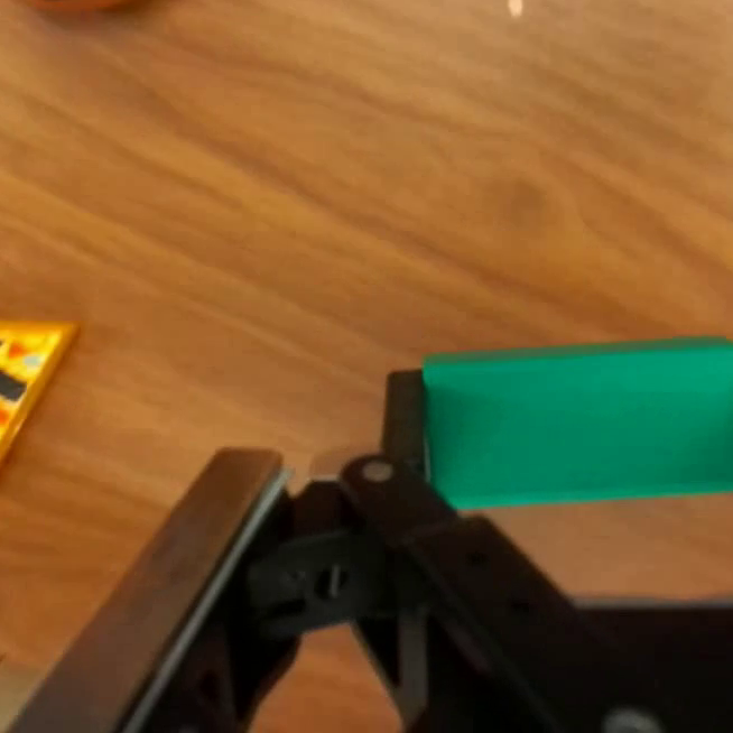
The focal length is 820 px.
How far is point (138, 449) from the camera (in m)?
0.260
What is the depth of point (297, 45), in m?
0.220
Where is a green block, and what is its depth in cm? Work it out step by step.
Location: (571, 423)
Opposite edges: (581, 346), (591, 500)
Span in the image = sqrt((591 - 581)^2 + (500 - 346)^2) = 154 px
Physical span: about 3.0 cm
Distance = focal length * physical span / span in the image = 820 * 3.0 / 154 = 16.0 cm
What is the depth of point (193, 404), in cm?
25.3
